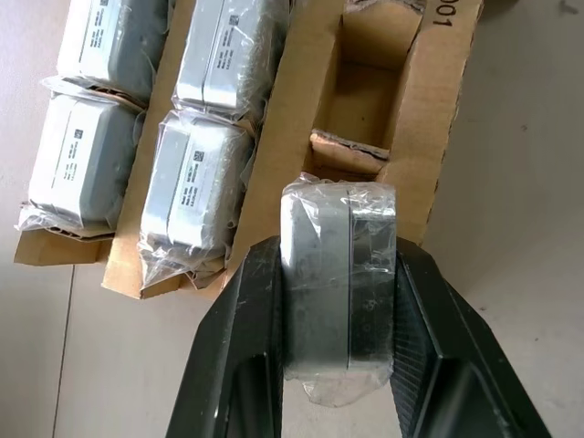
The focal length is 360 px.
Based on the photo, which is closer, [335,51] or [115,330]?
[335,51]

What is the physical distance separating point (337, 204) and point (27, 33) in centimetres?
20.0

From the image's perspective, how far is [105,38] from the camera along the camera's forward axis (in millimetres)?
120

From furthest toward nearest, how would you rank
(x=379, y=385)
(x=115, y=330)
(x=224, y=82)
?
(x=115, y=330) > (x=224, y=82) > (x=379, y=385)

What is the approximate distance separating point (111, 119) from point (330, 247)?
3.72 inches

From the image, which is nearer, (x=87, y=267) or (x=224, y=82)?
(x=224, y=82)

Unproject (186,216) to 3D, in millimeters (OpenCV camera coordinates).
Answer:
(-34, -1, 113)

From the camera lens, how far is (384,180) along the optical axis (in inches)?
4.72

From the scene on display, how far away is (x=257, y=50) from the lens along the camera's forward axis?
11.3cm

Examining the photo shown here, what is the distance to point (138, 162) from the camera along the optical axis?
13.3 cm

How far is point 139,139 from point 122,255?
0.04 meters

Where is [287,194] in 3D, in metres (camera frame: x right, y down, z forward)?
(-0.001, -0.006, 0.079)

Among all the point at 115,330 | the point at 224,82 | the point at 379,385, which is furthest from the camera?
the point at 115,330

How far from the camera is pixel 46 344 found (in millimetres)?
169

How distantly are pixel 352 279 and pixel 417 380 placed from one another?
0.02 m

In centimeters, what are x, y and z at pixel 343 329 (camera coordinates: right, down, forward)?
(1.0, 2.2, 7.4)

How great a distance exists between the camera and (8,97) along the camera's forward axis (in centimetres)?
17.9

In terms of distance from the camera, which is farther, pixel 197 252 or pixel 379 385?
pixel 197 252

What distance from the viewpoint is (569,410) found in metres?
0.14

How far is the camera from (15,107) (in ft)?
0.59

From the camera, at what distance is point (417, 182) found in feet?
0.39

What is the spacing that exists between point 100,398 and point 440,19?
208 mm
